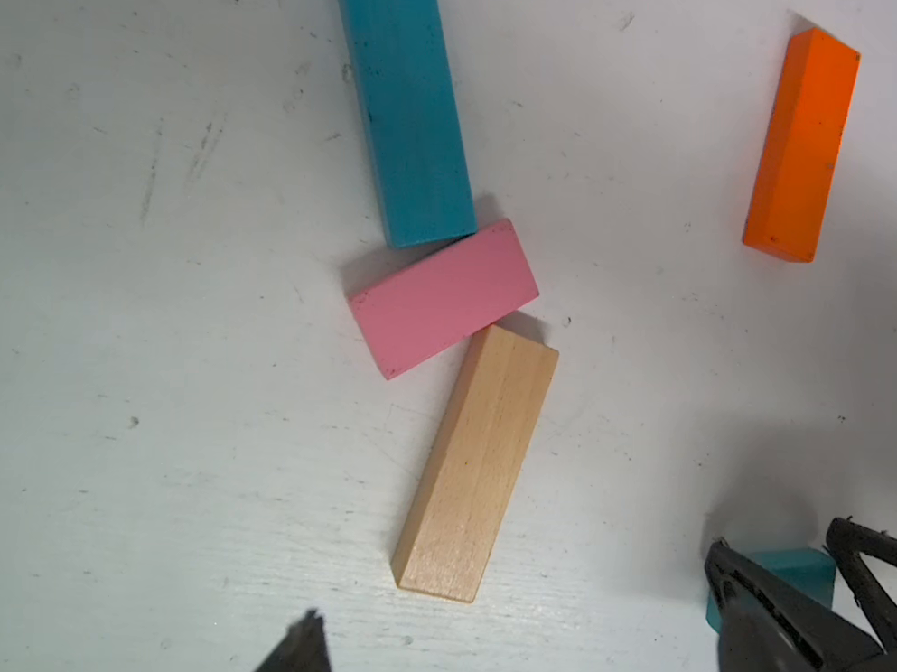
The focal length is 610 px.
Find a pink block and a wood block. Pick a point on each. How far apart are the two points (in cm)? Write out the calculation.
Pink block: at (444, 294), depth ~ 20.0 cm
Wood block: at (475, 461), depth ~ 20.9 cm
Difference in the image plane ~ 5.4 cm
Depth difference = 20.9 - 20.0 = 0.9 cm
Total distance = sqrt(difference in the image plane**2 + depth difference**2) = sqrt(5.4**2 + 0.9**2) = 5.5 cm
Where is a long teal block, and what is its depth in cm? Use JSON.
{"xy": [399, 91], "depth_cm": 19.1}
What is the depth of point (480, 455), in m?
0.209
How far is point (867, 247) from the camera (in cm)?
28.8
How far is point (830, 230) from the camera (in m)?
0.279
